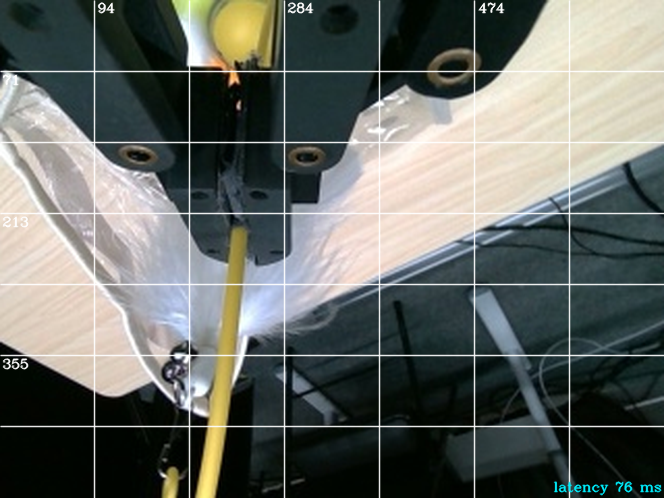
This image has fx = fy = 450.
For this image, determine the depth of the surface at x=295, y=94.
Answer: 0.06 metres.
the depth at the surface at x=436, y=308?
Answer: 1.55 metres.
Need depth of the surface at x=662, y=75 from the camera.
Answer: 0.37 metres.
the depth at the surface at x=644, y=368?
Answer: 1.88 metres.
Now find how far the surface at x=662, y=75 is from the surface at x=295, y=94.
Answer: 0.42 metres.
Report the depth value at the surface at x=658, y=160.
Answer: 1.22 metres.
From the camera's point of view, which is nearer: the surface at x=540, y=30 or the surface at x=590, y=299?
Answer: The surface at x=540, y=30.
